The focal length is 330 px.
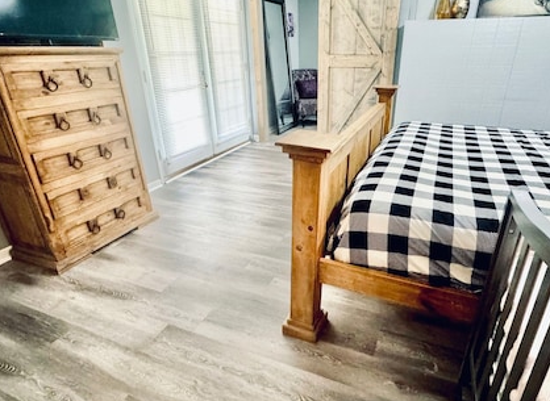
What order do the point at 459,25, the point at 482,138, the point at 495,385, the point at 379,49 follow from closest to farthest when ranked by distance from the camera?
the point at 495,385, the point at 482,138, the point at 459,25, the point at 379,49

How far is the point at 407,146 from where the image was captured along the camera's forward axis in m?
1.84

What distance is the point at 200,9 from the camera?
371 centimetres

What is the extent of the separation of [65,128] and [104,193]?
50 cm

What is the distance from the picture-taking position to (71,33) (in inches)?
90.2

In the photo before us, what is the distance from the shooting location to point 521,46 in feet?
9.15

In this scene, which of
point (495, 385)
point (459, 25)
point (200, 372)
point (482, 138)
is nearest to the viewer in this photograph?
point (495, 385)

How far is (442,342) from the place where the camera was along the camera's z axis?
4.98 ft

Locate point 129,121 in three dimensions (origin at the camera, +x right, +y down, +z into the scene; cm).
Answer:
(-103, -57, 253)

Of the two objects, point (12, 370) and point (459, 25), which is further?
point (459, 25)

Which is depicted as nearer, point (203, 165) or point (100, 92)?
point (100, 92)

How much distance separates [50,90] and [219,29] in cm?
253

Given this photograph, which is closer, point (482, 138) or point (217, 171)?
point (482, 138)

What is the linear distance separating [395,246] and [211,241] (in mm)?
1551

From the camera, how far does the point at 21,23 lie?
2.03 meters

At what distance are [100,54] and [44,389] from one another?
1892mm

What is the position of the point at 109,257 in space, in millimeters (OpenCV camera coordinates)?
(-1091, 384, 2343)

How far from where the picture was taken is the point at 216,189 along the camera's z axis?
340 cm

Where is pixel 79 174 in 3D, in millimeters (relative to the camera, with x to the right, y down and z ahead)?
(-1221, -162, 2241)

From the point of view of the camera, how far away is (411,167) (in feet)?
5.06

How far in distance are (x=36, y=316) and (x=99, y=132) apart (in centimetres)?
116

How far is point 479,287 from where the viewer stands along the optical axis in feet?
3.80

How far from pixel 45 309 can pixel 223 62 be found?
331 cm
